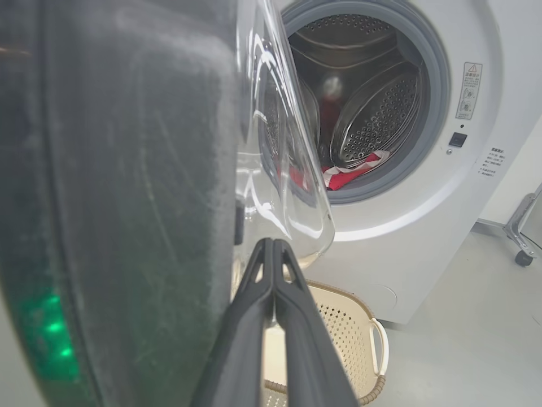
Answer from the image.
Prompt: Tell me if the spot at pixel x=448, y=210 is nearer to the camera than 30 inches.
1) Yes 2) No
Response: 1

Prompt: Is the distance from the camera to the spot at pixel x=341, y=69 smaller than the distance from the camera to the spot at pixel x=15, y=372?
1) Yes 2) No
Response: 2

Prompt: What's the camera depth reading for the spot at pixel x=340, y=71?
1) 48.6 inches 2) 22.6 inches
Response: 2

